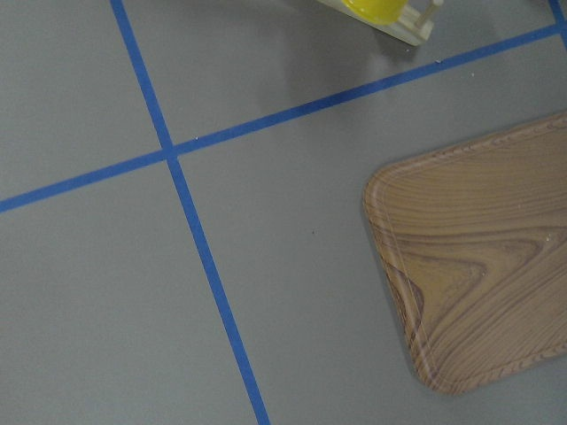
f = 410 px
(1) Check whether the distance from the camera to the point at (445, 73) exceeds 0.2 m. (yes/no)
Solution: yes
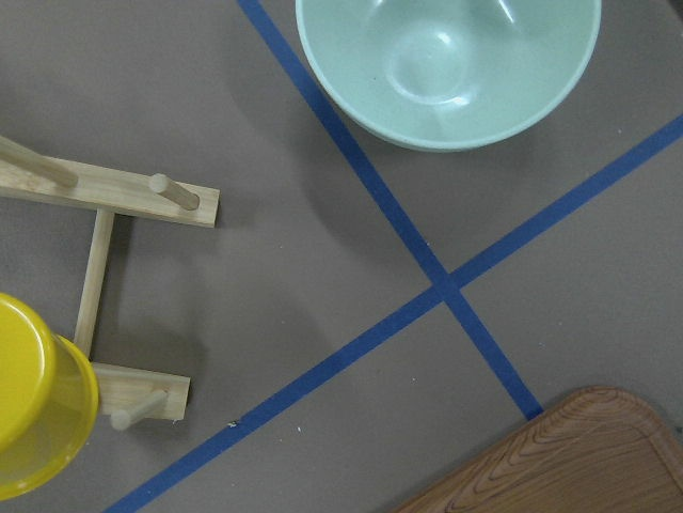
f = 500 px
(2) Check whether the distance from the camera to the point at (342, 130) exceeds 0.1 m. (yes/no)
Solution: yes
